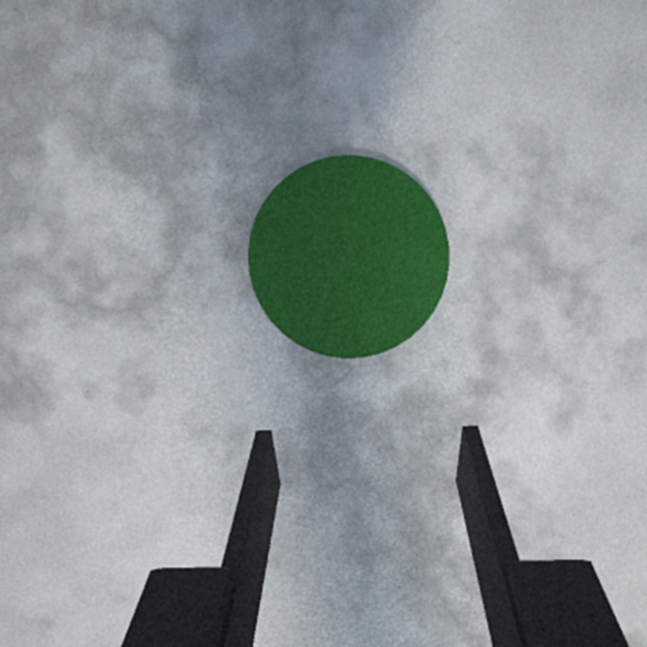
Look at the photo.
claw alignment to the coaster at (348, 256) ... 0.007 meters to the left / 0.003 meters up.
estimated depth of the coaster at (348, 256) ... 0.225 meters.
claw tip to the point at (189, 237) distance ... 0.157 meters.
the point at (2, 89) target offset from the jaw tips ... 0.174 meters to the left / 0.072 meters up / 0.165 meters forward.
